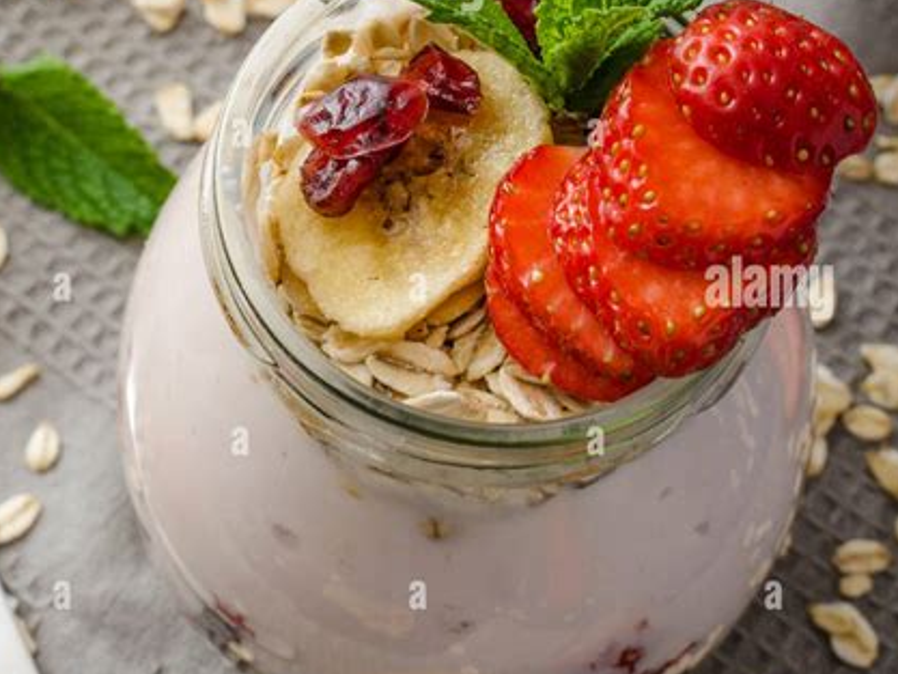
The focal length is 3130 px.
Tell me the width of the dried cranberry seen at x=365, y=115 in the real world.
I'd say 0.01 m.
Let me know the length of the banana slice seen at x=414, y=214.
My estimate is 0.04 m.
How far from the camera would you say the mint sprig seen at x=593, y=7 is?
The mint sprig seen at x=593, y=7 sits about 0.39 m away.
